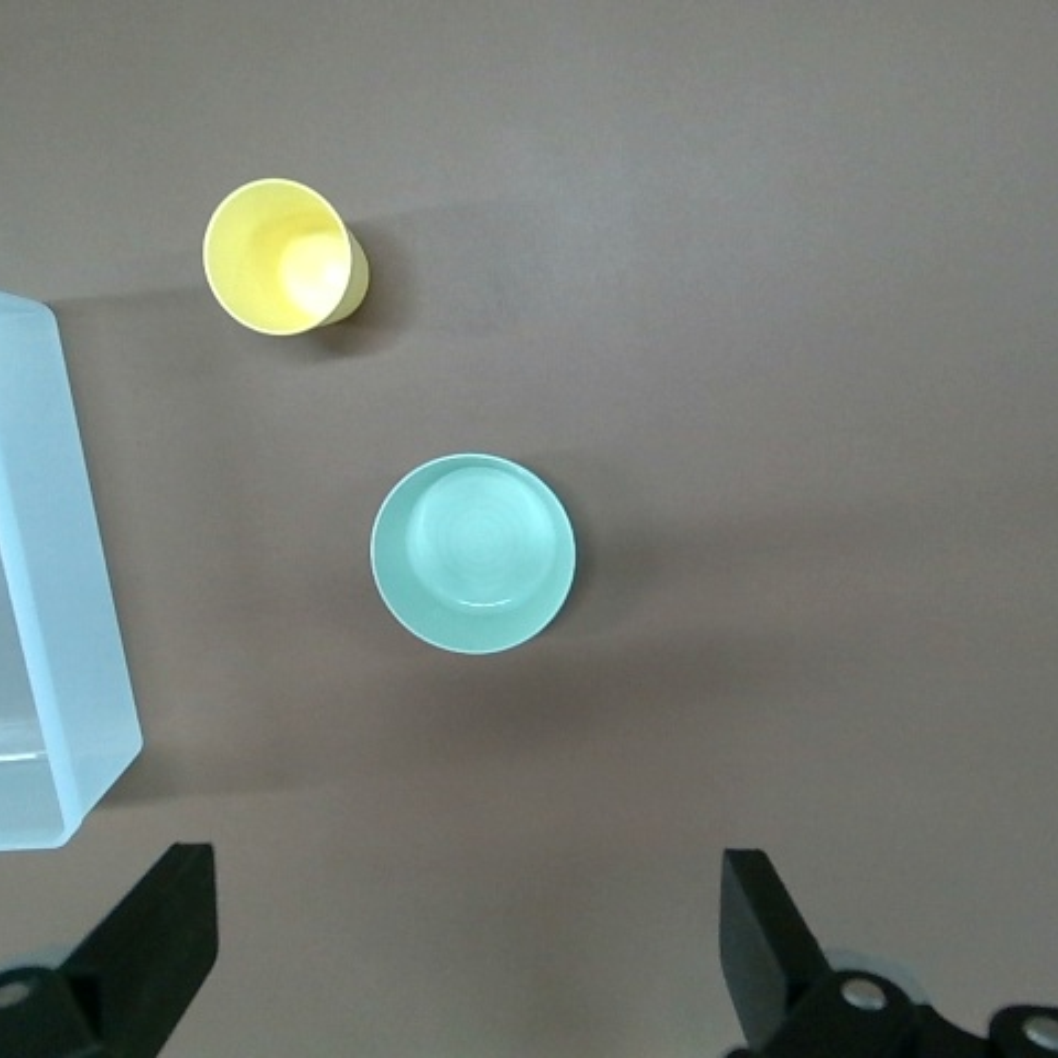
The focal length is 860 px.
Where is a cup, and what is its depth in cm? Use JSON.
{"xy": [287, 270], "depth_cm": 51.3}
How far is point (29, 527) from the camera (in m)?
0.48
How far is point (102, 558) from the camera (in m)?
0.56
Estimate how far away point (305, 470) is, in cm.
54.3
